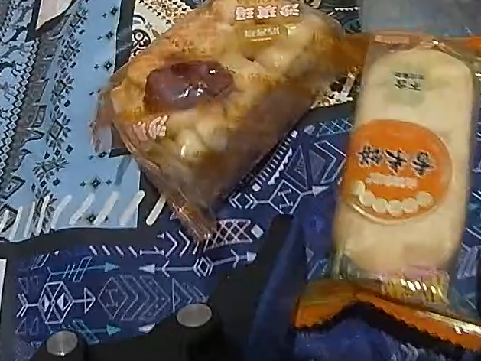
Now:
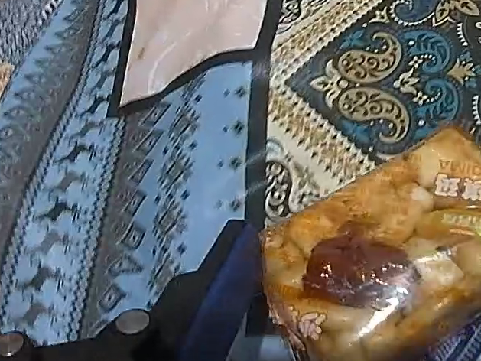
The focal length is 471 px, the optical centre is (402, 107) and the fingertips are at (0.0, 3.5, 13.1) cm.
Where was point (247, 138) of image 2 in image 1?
[119, 17]
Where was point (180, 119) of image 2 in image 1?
[74, 18]
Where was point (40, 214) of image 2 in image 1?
out of view
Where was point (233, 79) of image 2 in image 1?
out of view
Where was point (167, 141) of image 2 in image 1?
[65, 35]
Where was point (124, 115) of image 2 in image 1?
[38, 36]
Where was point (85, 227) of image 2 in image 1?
[5, 122]
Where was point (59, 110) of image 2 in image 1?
out of view
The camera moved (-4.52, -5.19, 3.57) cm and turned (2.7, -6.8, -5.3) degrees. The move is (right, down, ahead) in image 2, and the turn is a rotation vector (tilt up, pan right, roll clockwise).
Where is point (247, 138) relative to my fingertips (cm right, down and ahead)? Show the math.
In image 1: (119, 17)
Lens distortion: too large to triangulate
Estimated depth: about 15.9 cm
Right of the camera: about -5.5 cm
Down from the camera: about 1.1 cm
Offset = (right, down, depth) - fingertips = (-5.5, 1.1, 15.9) - (0.0, 3.5, 13.1) = (-5.5, -2.4, 2.8) cm
Would the fingertips close on that exact spot? no
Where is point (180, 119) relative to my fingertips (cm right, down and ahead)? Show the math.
In image 1: (74, 18)
Lens distortion: too large to triangulate
Estimated depth: about 16.9 cm
Right of the camera: about -8.7 cm
Down from the camera: about 0.5 cm
Offset = (right, down, depth) - fingertips = (-8.7, 0.5, 16.9) - (0.0, 3.5, 13.1) = (-8.7, -3.0, 3.8) cm
Would the fingertips close on that exact spot? no
